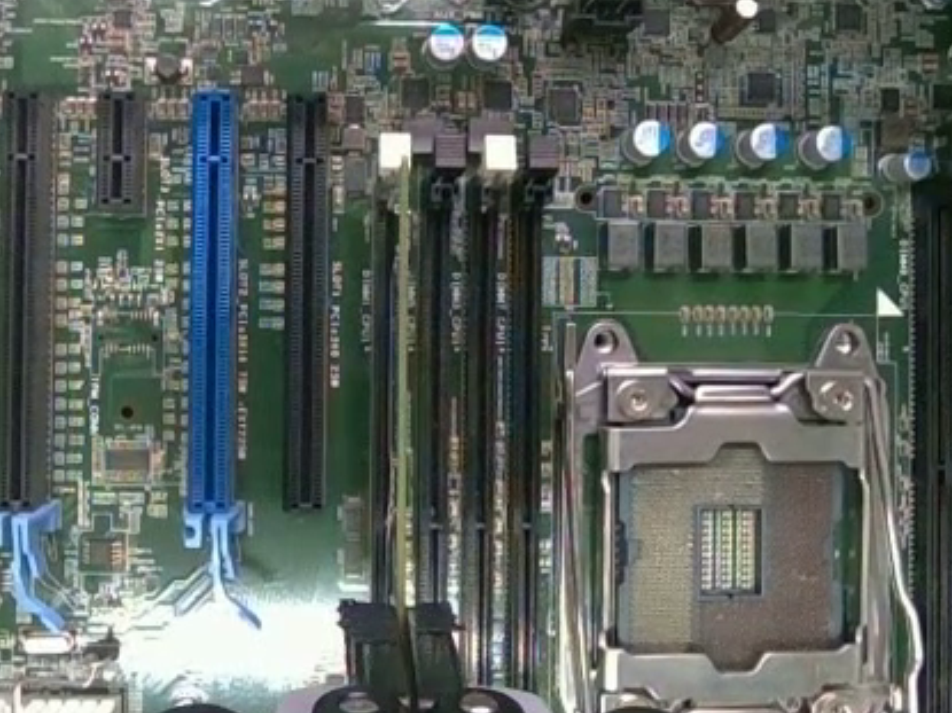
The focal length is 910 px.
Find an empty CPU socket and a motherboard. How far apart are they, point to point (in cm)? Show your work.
Empty CPU socket: pixel (732, 539), depth ≈ 20.4 cm
Motherboard: pixel (152, 654), depth ≈ 20.1 cm
Difference across the image ≈ 13.3 cm
Depth difference = 20.4 - 20.1 = 0.3 cm
Total distance = √(difference across the image² + depth difference²) = √(13.3² + 0.3²) = 13.3 cm
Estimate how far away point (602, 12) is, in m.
0.201
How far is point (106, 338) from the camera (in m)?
0.203
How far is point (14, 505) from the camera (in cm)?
19.5
